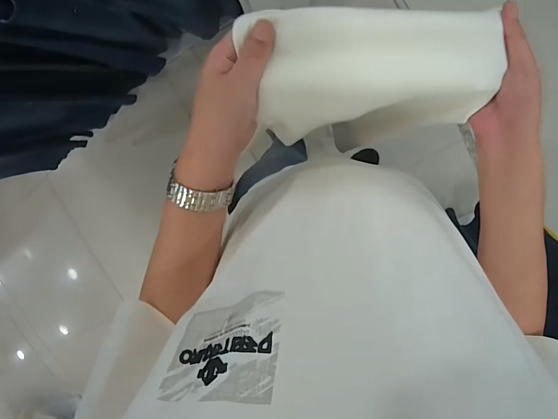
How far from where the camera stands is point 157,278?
37.5 centimetres

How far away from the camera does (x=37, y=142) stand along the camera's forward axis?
1.160 metres

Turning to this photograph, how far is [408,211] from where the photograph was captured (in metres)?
0.340

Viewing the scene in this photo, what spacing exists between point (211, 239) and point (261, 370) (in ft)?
0.644

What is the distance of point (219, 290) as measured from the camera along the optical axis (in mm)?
307

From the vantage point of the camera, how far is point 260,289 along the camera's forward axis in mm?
265

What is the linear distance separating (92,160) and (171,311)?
1.354 m

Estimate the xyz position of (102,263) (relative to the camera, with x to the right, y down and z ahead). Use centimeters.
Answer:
(-82.3, 24.1, 160.5)

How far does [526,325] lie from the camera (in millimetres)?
333

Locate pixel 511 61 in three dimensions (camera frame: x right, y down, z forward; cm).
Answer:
(19.8, -13.0, 26.2)

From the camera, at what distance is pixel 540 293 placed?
0.331 m

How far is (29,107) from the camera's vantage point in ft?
3.579

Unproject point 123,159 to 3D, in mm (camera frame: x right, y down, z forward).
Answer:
(-649, -211, 1474)

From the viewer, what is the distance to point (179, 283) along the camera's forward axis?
37.1 cm

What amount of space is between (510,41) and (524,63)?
0.071 ft

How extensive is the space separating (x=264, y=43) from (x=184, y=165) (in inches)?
5.11

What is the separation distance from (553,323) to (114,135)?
5.278ft

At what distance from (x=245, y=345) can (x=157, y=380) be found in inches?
2.90
